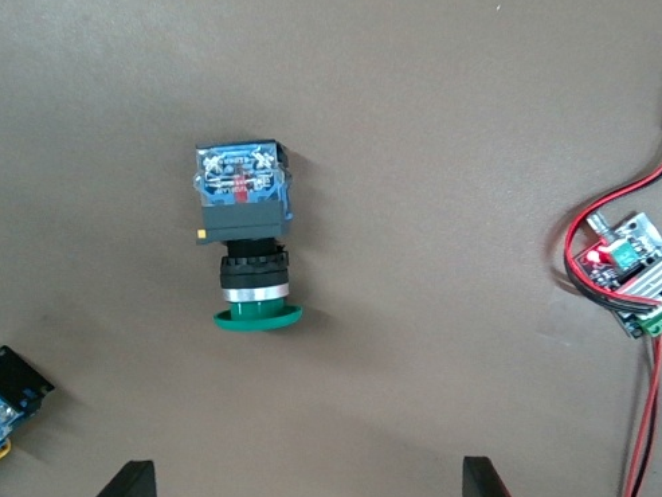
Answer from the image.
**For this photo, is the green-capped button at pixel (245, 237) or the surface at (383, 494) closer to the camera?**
the green-capped button at pixel (245, 237)

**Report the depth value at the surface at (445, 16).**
224 millimetres

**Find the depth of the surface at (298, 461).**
258 millimetres

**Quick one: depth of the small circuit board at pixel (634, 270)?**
226 millimetres

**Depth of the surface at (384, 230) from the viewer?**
240 millimetres

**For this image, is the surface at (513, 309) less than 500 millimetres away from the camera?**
yes

